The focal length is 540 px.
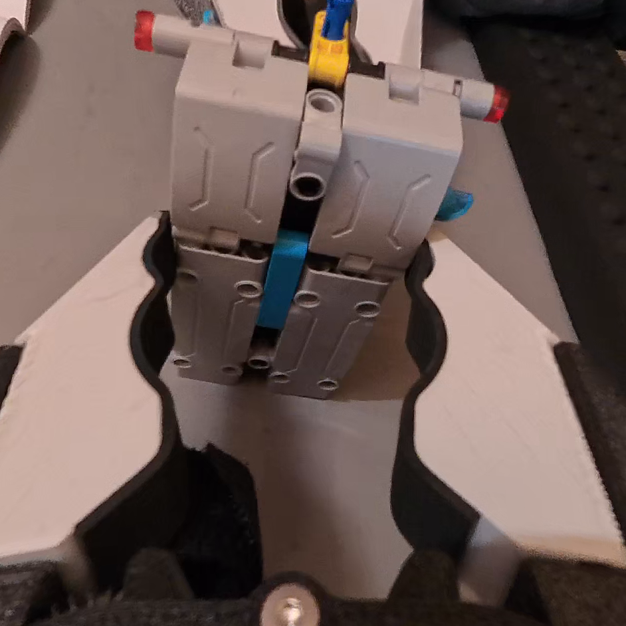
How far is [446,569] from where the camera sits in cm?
6.2

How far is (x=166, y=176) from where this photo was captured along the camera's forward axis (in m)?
0.229

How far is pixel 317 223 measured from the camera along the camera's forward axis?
11.7cm

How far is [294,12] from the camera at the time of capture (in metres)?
0.180

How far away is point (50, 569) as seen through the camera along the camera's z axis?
61 mm

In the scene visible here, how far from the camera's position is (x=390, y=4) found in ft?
0.527

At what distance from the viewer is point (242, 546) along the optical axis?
0.158 m

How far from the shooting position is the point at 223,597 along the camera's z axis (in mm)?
151

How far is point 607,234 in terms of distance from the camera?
24.7 cm
